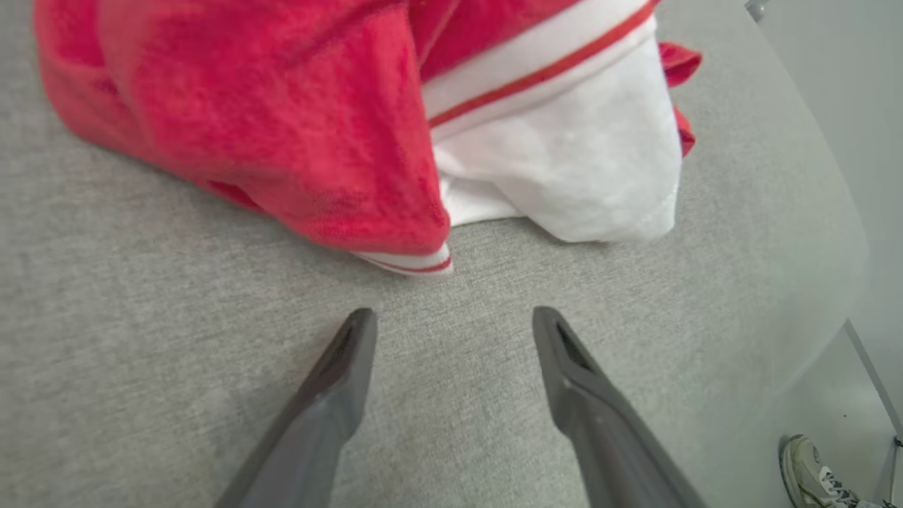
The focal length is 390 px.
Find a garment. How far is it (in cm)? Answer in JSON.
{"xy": [299, 94], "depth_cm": 6.6}
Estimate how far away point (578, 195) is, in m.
0.12
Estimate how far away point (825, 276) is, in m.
0.28
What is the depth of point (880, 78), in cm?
73.2
